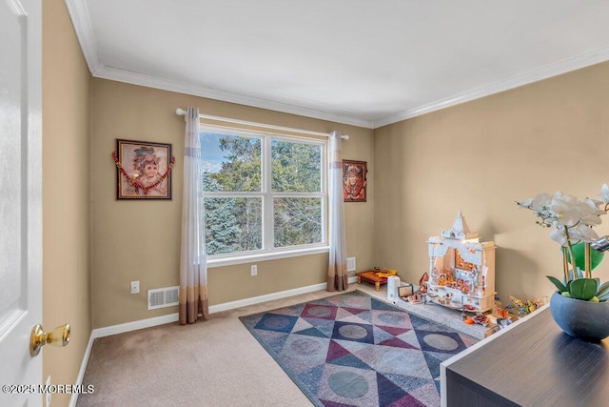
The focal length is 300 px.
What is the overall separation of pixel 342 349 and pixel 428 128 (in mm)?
2879

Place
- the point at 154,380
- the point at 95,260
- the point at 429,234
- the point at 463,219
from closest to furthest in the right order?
the point at 154,380 < the point at 95,260 < the point at 463,219 < the point at 429,234

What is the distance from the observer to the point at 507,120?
305 centimetres

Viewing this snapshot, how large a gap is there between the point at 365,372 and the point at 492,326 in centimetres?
144

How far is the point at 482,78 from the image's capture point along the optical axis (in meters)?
2.99

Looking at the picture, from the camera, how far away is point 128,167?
286 cm

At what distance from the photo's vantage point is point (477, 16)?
2002 mm

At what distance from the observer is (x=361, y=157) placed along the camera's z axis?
4.54 meters

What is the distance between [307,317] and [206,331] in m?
1.04

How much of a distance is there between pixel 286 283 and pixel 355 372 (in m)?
1.76

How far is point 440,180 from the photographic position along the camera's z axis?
3727mm

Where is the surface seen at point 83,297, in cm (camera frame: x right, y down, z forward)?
(-169, 72, 226)

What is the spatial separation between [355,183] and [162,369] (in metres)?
3.28

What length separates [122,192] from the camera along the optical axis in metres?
2.83

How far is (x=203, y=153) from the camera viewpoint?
3.36m

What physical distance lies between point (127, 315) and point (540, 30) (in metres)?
4.21

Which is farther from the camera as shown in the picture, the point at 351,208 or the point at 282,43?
the point at 351,208

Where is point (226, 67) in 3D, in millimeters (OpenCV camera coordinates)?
(-717, -1258, 2736)

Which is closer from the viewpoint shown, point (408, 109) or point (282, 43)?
point (282, 43)

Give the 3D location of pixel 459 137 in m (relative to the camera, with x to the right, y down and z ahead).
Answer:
(1.83, -0.78, 3.49)

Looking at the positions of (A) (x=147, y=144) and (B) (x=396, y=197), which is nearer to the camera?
(A) (x=147, y=144)

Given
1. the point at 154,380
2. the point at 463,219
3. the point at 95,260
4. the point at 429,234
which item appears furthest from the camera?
the point at 429,234

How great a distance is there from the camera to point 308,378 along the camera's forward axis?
2123mm
